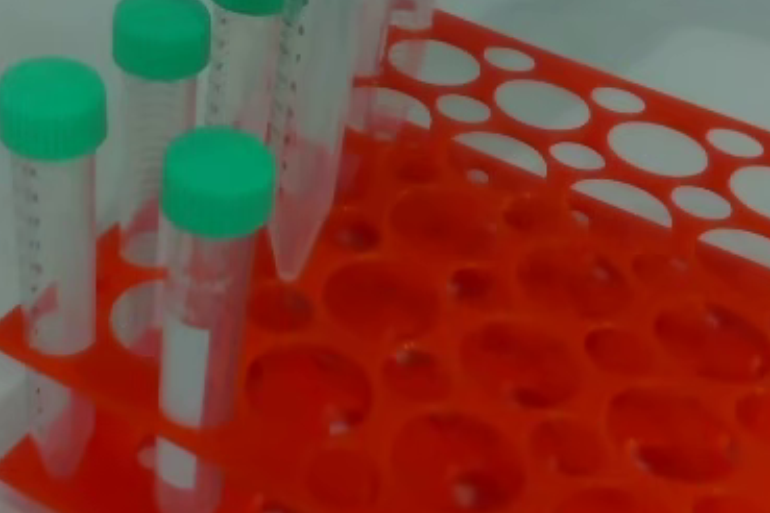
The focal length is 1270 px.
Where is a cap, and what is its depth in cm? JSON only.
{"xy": [220, 176], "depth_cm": 22.3}
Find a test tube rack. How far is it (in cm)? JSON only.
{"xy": [520, 447], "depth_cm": 26.4}
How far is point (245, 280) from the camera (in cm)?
23.8
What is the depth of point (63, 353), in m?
0.272
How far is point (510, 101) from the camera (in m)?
0.457
